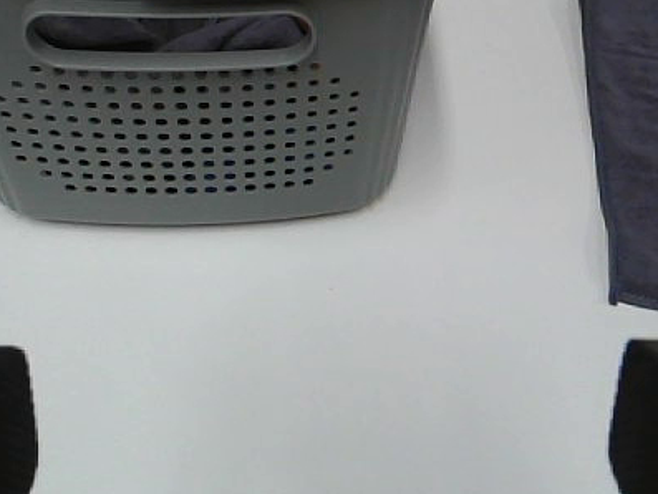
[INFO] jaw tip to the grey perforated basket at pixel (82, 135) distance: 0.30m
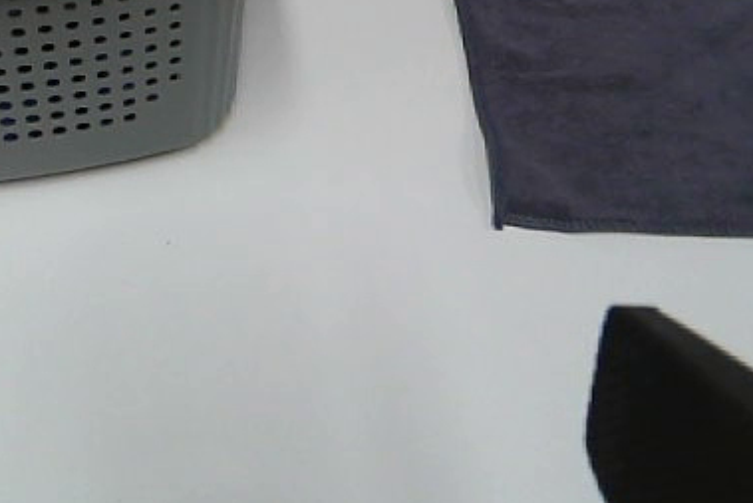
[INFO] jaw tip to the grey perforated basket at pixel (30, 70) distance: 0.29m
